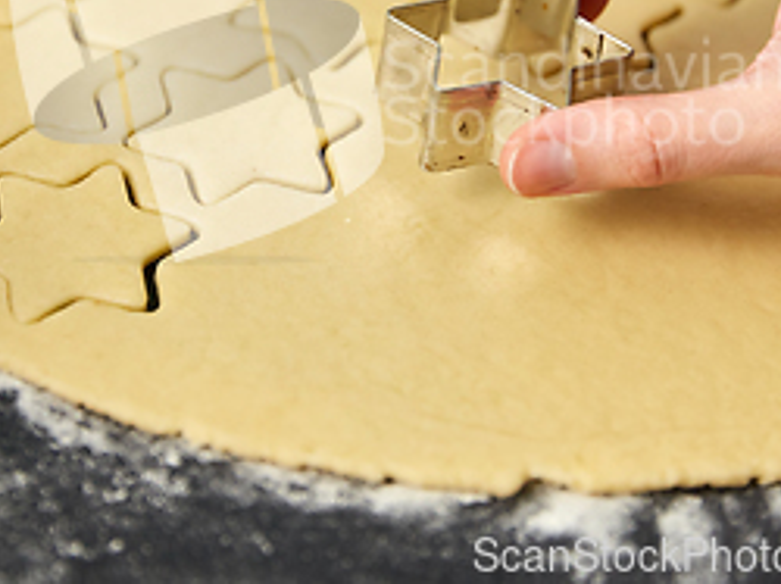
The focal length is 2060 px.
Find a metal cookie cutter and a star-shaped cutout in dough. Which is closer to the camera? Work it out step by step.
Metal cookie cutter: pixel (492, 60), depth ≈ 52.5 cm
Star-shaped cutout in dough: pixel (67, 245), depth ≈ 46.8 cm
Compare the depths: 46.8 < 52.5
Closer to the camera: star-shaped cutout in dough
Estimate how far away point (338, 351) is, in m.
0.450
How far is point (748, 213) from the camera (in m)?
0.487
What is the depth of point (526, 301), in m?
0.462
